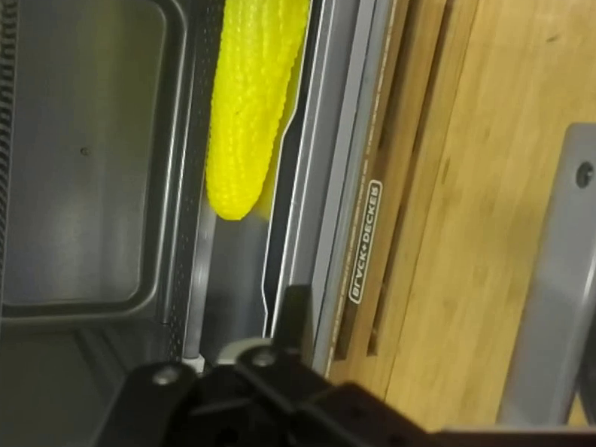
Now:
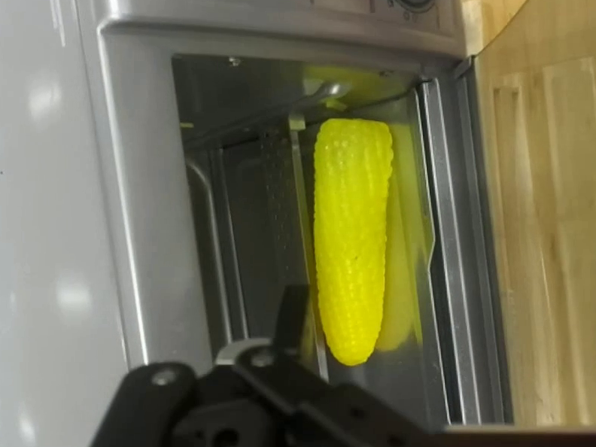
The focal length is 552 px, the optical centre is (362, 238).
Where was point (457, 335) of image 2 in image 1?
[293, 214]
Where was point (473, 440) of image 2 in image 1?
on the gripper
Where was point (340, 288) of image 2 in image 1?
[220, 140]
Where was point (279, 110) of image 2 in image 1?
out of view
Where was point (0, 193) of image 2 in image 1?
out of view
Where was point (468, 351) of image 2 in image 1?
[296, 233]
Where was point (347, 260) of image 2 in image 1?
[230, 114]
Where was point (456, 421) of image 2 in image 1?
[269, 294]
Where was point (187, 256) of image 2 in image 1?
out of view
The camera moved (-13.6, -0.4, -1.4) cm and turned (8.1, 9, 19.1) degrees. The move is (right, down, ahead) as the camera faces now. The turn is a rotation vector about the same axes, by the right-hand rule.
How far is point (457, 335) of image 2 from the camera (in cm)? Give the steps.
In image 1: (293, 214)
Lens distortion: small
Without the rotation = (293, 214) rotated by (-8.1, -9, -19.1) degrees = (212, 331)
Parallax in x = 212 - 457 = -245 px
Pixels from centre = 212 - 362 = -150 px
Depth = (focal length * move right - pixels from centre * move ahead) / parallax = (552 * (-13.6) - (-150) * (-1.4)) / (-245) = (-7507.2 - 210) / (-245) = -7717.2 / (-245) = 31.5 cm
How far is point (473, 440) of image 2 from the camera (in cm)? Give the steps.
In image 1: it moves with the camera, so can't triangulate
Depth: about 9.0 cm
